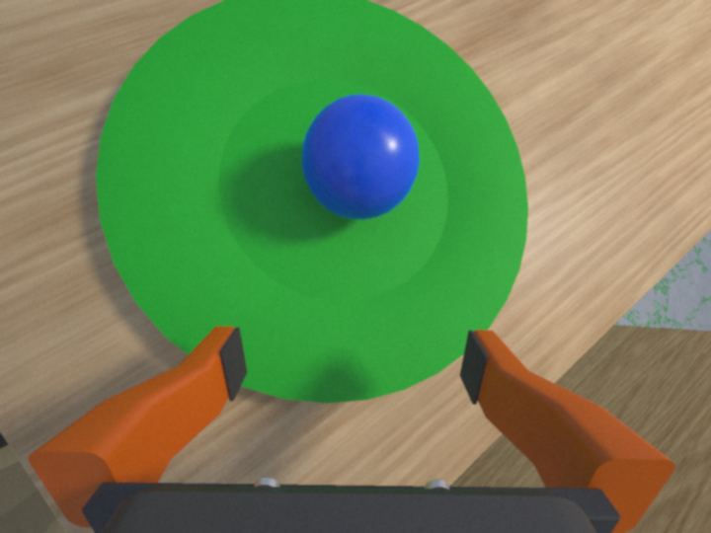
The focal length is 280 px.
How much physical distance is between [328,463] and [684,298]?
216.4cm

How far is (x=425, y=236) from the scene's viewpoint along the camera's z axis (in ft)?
0.566

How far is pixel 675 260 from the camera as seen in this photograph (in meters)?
0.219

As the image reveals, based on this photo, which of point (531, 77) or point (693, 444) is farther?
point (693, 444)

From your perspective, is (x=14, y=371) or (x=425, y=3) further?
(x=425, y=3)

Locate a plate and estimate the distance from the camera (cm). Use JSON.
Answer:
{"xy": [256, 220], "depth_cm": 15.3}

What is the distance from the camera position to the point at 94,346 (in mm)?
134

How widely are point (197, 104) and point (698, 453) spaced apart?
26.99 inches

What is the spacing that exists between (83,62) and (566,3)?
345mm

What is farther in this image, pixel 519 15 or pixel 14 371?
pixel 519 15

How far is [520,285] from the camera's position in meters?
0.187

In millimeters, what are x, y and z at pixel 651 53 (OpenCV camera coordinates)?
(257, -185, 245)

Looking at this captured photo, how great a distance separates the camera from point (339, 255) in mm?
160

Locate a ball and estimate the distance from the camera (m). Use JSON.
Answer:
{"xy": [360, 157], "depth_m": 0.112}

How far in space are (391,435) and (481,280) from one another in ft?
0.336

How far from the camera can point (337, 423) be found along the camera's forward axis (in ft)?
0.498

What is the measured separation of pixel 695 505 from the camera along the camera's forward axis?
340mm

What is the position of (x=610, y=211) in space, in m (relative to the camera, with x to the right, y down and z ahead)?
(0.192, -0.041, 0.212)

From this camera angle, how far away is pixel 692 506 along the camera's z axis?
341 millimetres
